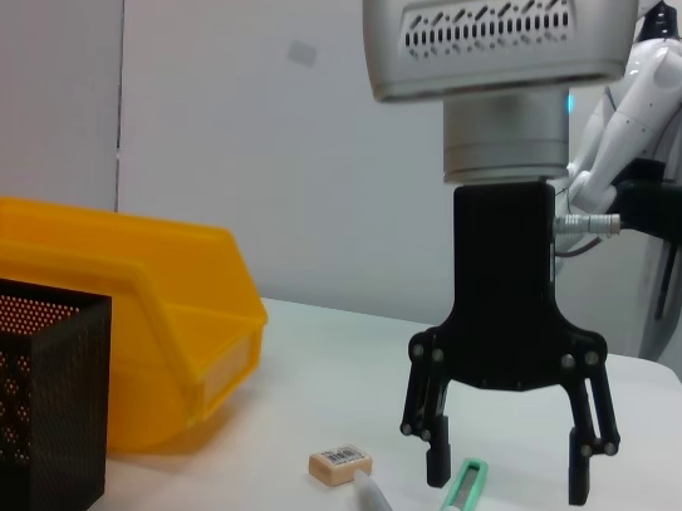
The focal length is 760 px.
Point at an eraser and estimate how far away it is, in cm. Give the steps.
Location: (334, 466)
Edges: (311, 473), (370, 458)
Size in pixels = sqrt((370 - 311)^2 + (473 - 458)^2) = 61 px
Physical size ≈ 3.7 cm
Distance = focal length * physical size / size in pixels = 760 * 3.7 / 61 = 46.1 cm
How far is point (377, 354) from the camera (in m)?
0.692
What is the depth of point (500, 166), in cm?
30.6
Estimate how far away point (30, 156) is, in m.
0.749
